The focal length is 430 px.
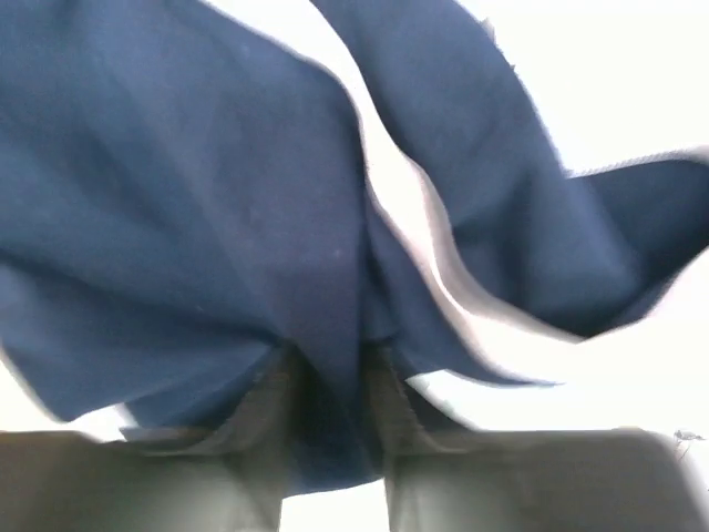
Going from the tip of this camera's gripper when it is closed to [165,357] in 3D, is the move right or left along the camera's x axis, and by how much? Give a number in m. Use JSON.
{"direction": "left", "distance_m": 0.059}

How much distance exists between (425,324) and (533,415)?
0.209 feet

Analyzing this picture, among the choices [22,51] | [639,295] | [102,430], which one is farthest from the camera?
[102,430]

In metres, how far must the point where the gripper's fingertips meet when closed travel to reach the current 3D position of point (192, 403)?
0.059

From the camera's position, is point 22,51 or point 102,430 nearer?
point 22,51

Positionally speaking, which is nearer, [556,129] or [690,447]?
[556,129]

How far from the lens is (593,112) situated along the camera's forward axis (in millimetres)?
130

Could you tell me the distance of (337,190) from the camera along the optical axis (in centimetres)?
13.2

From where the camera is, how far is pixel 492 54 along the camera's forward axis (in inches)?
4.79

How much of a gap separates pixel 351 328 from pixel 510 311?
0.054 metres

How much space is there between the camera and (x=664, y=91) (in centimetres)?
12.9

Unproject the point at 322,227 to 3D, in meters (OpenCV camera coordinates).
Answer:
(-0.012, -0.013, 0.133)

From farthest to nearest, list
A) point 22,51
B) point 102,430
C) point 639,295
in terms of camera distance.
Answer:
point 102,430 → point 639,295 → point 22,51

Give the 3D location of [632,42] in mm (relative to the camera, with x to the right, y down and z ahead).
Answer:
(79, -66, 124)

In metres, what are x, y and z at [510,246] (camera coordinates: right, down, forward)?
(0.047, -0.007, 0.138)

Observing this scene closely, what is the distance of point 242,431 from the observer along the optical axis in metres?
0.073

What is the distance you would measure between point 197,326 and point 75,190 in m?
0.057

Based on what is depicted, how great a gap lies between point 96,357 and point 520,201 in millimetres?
150

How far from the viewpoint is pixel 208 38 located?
0.399 ft

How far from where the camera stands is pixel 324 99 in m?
0.127

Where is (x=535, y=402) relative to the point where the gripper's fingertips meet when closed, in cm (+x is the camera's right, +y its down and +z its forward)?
(7.4, 2.6, 1.4)

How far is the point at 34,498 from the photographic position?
0.100 feet

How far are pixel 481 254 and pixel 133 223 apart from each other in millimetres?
112

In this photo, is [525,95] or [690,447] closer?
[525,95]

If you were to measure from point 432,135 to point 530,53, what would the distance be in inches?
1.41

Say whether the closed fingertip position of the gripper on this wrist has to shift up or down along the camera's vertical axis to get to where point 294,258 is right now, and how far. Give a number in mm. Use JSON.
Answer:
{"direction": "up", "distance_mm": 28}

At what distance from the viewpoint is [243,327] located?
14.1 cm
